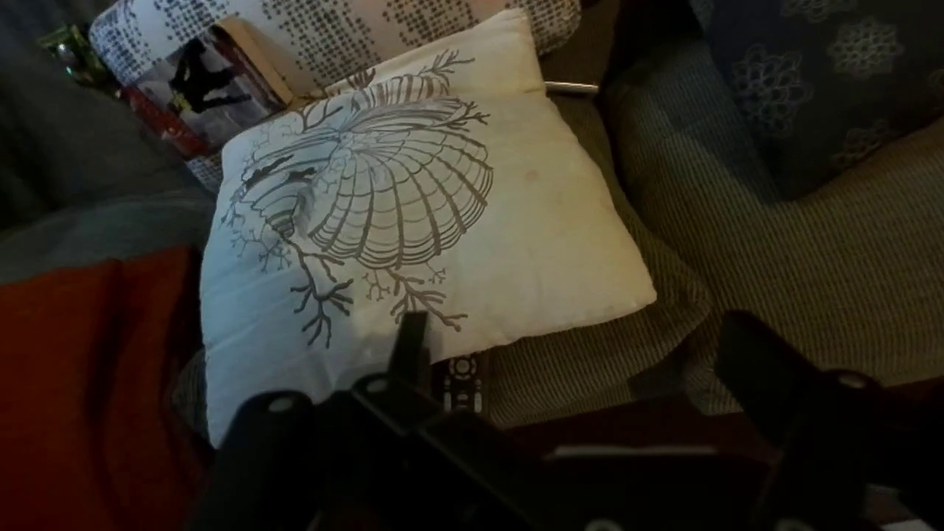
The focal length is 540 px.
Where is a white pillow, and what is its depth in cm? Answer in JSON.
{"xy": [414, 196], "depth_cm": 47.0}
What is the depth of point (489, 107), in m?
0.536
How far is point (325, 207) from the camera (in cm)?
48.4
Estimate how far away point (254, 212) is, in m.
0.505
